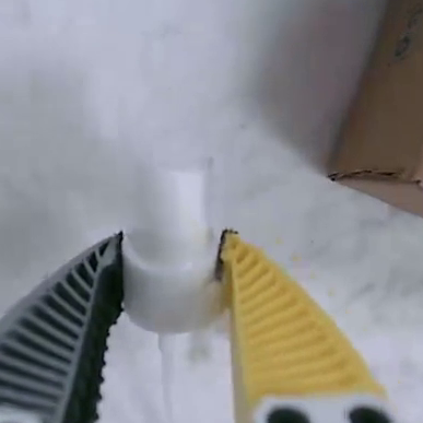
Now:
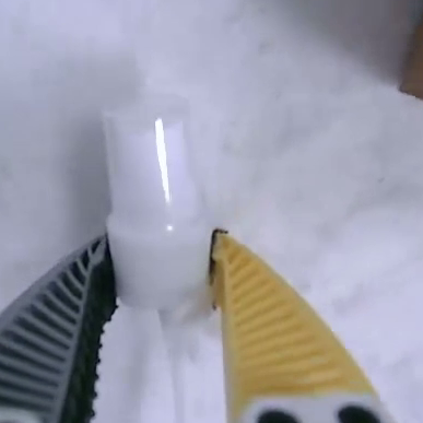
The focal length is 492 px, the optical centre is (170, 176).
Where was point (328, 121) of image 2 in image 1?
[278, 190]
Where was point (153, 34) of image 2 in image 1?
[167, 106]
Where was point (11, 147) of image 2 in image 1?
[46, 165]
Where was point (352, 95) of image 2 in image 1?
[296, 174]
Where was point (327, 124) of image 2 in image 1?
[277, 191]
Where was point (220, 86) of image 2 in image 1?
[207, 150]
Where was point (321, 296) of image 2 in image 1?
hidden
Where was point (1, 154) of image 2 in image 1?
[36, 170]
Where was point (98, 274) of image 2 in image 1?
on the gripper
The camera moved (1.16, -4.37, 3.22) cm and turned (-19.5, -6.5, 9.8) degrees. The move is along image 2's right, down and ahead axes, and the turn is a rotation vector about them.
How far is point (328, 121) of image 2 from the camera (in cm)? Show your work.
Same point in image 1: (278, 190)
Lens distortion: small
With the camera's turn undone = (278, 190) rotated by (19.5, 6.5, -9.8) degrees = (332, -11)
Disparity in y = -11 - 121 = -132 px
Pixels from centre = -11 - 176 = -187 px
Depth = (focal length × move down - pixels from centre × move ahead) / disparity = (492 × (-4.37) - (-187) × 3.22) / (-132) = (-2150.04 - (-602.14)) / (-132) = -1547.9 / (-132) = 11.7 cm
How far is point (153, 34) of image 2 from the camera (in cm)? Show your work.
Same point in image 1: (167, 106)
Lens distortion: small
With the camera's turn undone = (167, 106) rotated by (19.5, 6.5, -9.8) degrees = (197, -85)
Disparity in y = -85 - 34 = -119 px
Pixels from centre = -85 - 176 = -261 px
Depth = (focal length × move down - pixels from centre × move ahead) / disparity = (492 × (-4.37) - (-261) × 3.22) / (-119) = (-2150.04 - (-840.42)) / (-119) = -1309.62 / (-119) = 11.0 cm
